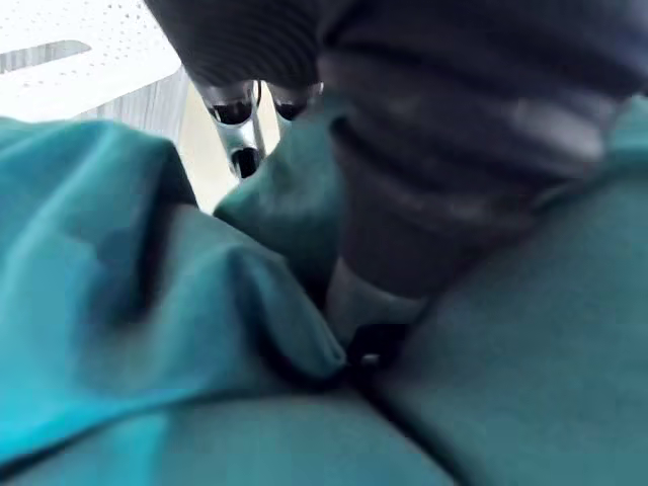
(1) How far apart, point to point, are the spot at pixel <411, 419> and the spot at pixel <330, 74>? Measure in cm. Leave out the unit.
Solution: 6.3
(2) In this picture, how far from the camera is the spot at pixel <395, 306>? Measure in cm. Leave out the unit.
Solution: 6.3
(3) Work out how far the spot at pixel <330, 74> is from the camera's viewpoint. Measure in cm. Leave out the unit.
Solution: 4.7
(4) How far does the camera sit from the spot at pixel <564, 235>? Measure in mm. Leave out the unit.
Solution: 45
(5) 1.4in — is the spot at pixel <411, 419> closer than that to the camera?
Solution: no
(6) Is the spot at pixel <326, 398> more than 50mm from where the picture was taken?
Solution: yes
